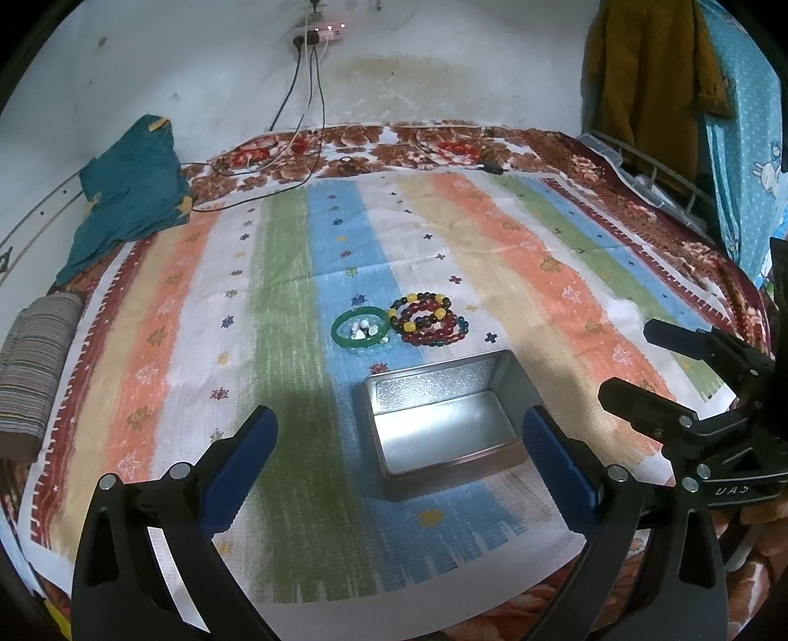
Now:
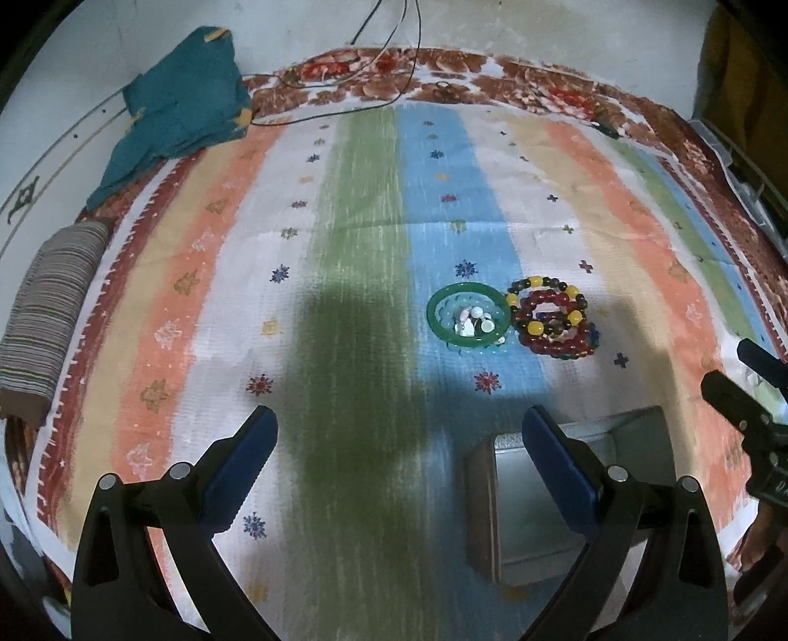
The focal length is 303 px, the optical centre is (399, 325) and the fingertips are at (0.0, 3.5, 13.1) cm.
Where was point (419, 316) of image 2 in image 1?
[326, 334]
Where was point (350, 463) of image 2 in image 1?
[284, 434]
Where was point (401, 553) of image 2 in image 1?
[329, 493]
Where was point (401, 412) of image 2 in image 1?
[316, 396]
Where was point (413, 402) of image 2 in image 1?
[325, 388]
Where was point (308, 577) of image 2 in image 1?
[262, 528]
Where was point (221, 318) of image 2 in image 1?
[187, 357]
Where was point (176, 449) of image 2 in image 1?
[159, 449]
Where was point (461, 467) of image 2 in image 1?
[366, 426]
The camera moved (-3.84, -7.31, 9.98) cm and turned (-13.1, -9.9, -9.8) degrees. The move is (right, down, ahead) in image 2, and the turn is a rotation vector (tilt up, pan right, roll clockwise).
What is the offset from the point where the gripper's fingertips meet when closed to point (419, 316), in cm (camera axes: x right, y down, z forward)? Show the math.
In image 1: (326, 334)
Lens distortion: small
Corrected for the turn = (326, 334) rotated by (13.1, 9.9, 9.8) degrees = (384, 257)
Parallax in y = 257 - 316 = -59 px
Pixels from centre = 257 - 325 = -68 px
Depth = (focal length * move down - pixels from centre * move ahead) / parallax = (303 * (-7.31) - (-68) * 9.98) / (-59) = (-2214.93 - (-678.64)) / (-59) = -1536.29 / (-59) = 26.0 cm
Right of the camera = (x - centre x) * depth / focal length = (419 - 399) * 26.0 / 303 = 1.7 cm
Down from the camera = (y - centre y) * depth / focal length = (316 - 325) * 26.0 / 303 = -0.8 cm
Offset = (right, down, depth) - fingertips = (1.7, -0.8, 26.0) - (0.0, 3.5, 13.1) = (1.7, -4.3, 12.9) cm
Between the fingers? no
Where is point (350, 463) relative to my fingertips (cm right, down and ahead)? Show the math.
In image 1: (284, 434)
Lens distortion: large, but it mostly cancels out here
Corrected for the turn = (284, 434) rotated by (13.1, 9.9, 9.8) degrees = (335, 343)
Parallax in y = 343 - 463 = -120 px
Pixels from centre = 343 - 325 = 18 px
Depth = (focal length * move down - pixels from centre * move ahead) / parallax = (303 * (-7.31) - 18 * 9.98) / (-120) = (-2214.93 - 179.64) / (-120) = -2394.57 / (-120) = 20.0 cm
Right of the camera ~ -3.5 cm
Down from the camera ~ 9.9 cm
Offset = (right, down, depth) - fingertips = (-3.5, 9.9, 20.0) - (0.0, 3.5, 13.1) = (-3.5, 6.4, 6.9) cm
Between the fingers? no
